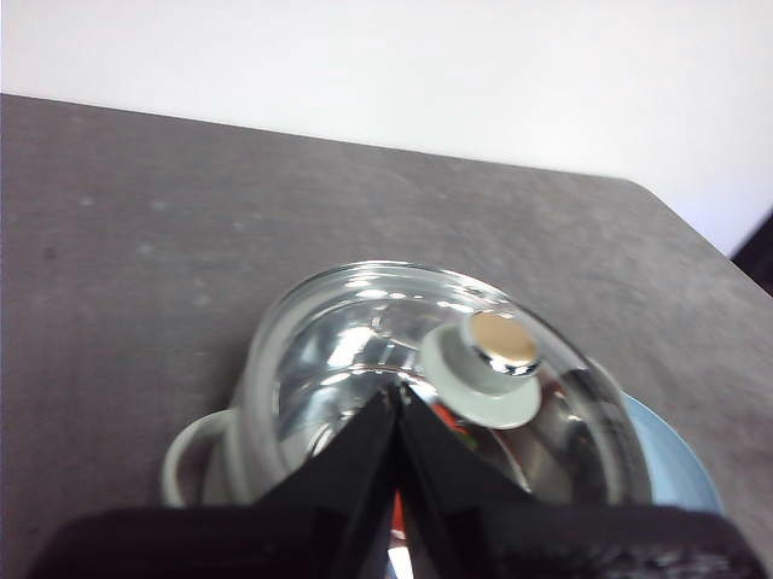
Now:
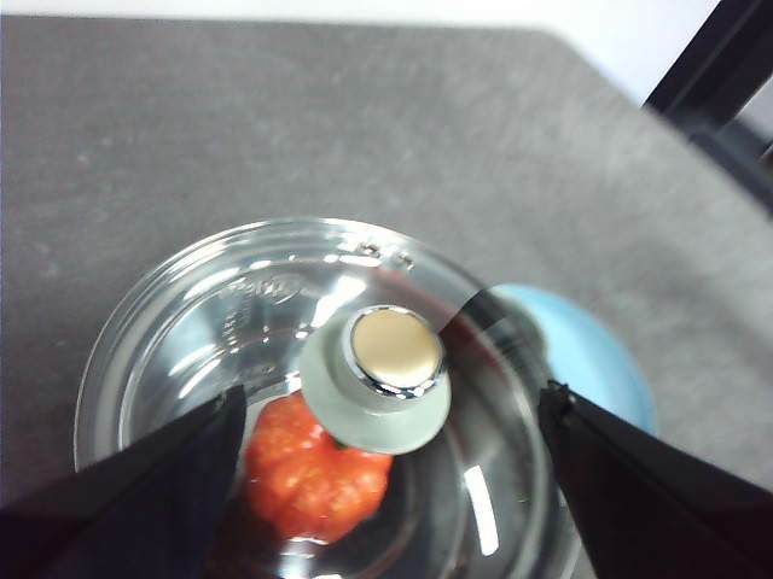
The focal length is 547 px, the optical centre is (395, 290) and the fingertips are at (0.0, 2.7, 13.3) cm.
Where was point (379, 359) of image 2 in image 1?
[489, 343]
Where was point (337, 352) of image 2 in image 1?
[454, 342]
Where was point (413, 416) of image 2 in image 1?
[508, 402]
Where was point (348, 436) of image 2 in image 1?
[459, 406]
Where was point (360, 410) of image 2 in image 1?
[469, 391]
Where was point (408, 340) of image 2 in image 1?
[512, 336]
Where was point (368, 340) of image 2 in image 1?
[482, 330]
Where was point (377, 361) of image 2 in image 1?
[488, 344]
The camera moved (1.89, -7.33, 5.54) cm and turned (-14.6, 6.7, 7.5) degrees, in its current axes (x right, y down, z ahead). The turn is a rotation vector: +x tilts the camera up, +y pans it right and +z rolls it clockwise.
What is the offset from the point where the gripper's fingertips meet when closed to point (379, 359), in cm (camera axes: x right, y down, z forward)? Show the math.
In image 1: (489, 343)
Lens distortion: small
With the camera's turn undone = (489, 343) rotated by (14.6, -6.7, -7.5) degrees = (422, 195)
Parallax in y = 195 − 359 = -164 px
Pixels from centre = 195 − 290 = -95 px
Depth = (focal length × move down − pixels from centre × move ahead) ÷ parallax = (547 × (-7.33) − (-95) × 5.54) ÷ (-164) = (-4009.51 − (-526.3)) ÷ (-164) = -3483.21 ÷ (-164) = 21.2 cm
Right of the camera = (x − centre x) × depth ÷ focal length = (379 − 395) × 21.2 ÷ 547 = -0.6 cm
Down from the camera = (y − centre y) × depth ÷ focal length = (359 − 290) × 21.2 ÷ 547 = 2.7 cm
From the fingertips = (right, down, depth) − fingertips = (-0.6, 2.7, 21.2) − (0.0, 2.7, 13.3) = (-0.6, 0.0, 7.9) cm
Would closing now pinch that exact spot? no
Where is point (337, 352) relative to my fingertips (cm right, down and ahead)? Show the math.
In image 1: (454, 342)
Lens distortion: small
With the camera's turn undone = (454, 342) rotated by (14.6, -6.7, -7.5) degrees = (387, 198)
Parallax in y = 198 − 352 = -154 px
Pixels from centre = 198 − 290 = -92 px
Depth = (focal length × move down − pixels from centre × move ahead) ÷ parallax = (547 × (-7.33) − (-92) × 5.54) ÷ (-154) = (-4009.51 − (-509.68)) ÷ (-154) = -3499.83 ÷ (-154) = 22.7 cm
Right of the camera = (x − centre x) × depth ÷ focal length = (337 − 395) × 22.7 ÷ 547 = -2.4 cm
Down from the camera = (y − centre y) × depth ÷ focal length = (352 − 290) × 22.7 ÷ 547 = 2.6 cm
From the fingertips = (right, down, depth) − fingertips = (-2.4, 2.6, 22.7) − (0.0, 2.7, 13.3) = (-2.4, -0.1, 9.4) cm
Would closing now pinch that exact spot? no
